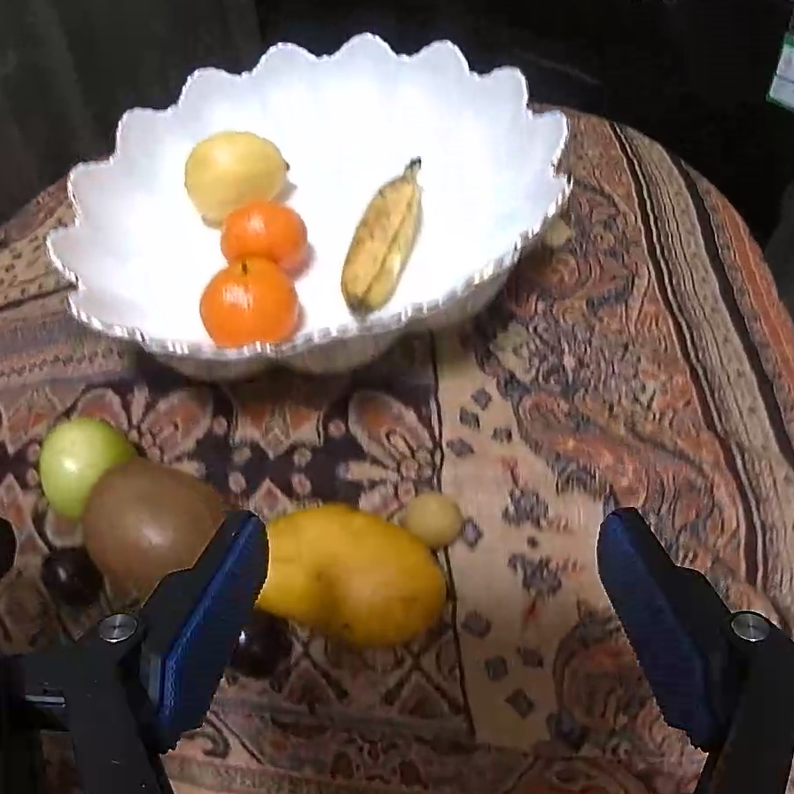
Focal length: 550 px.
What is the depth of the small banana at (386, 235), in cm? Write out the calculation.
Actual size ≈ 3.0 cm
Endpoints: (358, 224), (413, 246)
Size in pixels = √((413 − 358)² + (246 − 224)²) = 59 px
Depth = focal length × actual size ÷ size in pixels = 550 × 3.0 ÷ 59 = 28.0 cm
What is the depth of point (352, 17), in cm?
47.2
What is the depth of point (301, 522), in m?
0.185
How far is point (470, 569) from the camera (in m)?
0.200
